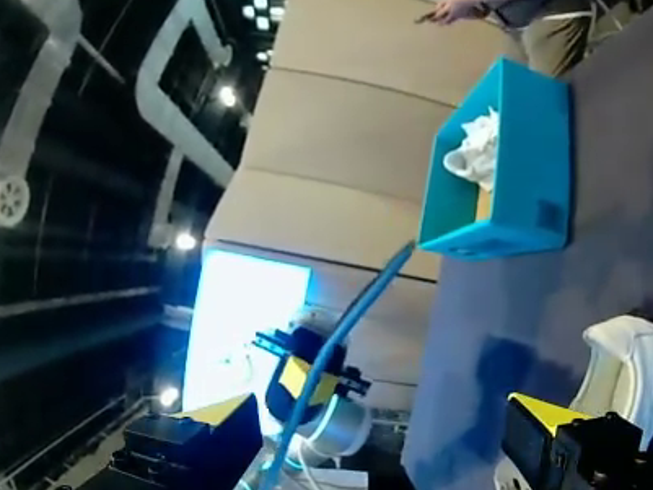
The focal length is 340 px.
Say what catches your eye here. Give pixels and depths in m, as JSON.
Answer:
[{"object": "shoe", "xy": [645, 347], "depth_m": 0.179}]

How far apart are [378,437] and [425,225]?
5.887ft

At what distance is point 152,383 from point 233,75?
540.8cm

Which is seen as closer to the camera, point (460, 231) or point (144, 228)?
point (460, 231)

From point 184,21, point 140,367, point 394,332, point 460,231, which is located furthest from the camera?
point 140,367

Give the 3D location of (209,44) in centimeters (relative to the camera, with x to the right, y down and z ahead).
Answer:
(-196.8, -316.1, 455.9)

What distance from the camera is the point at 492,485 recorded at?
0.430 m

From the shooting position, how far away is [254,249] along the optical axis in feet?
6.710

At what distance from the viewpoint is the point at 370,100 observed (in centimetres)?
239.2

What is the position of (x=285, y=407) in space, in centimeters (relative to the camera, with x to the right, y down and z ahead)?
(-5.1, 18.0, 35.3)

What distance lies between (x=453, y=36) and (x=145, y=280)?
514.6 centimetres

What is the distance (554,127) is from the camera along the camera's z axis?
0.438 m

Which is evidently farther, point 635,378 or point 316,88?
point 316,88

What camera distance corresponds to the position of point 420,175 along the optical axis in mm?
2421

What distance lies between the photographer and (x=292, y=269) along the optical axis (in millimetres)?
2002

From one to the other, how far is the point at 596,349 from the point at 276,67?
2693 mm

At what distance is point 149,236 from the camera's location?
15.904 feet

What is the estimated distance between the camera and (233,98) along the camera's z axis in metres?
5.204
